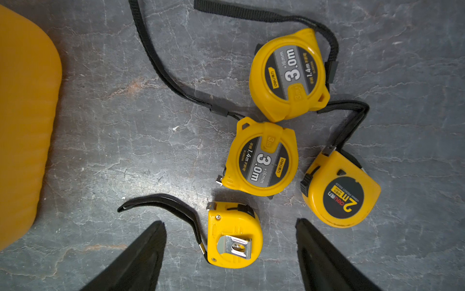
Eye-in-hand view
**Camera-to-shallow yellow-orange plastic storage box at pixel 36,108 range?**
about 0.150 m

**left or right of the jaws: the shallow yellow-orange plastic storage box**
left

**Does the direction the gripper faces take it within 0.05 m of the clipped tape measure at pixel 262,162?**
yep

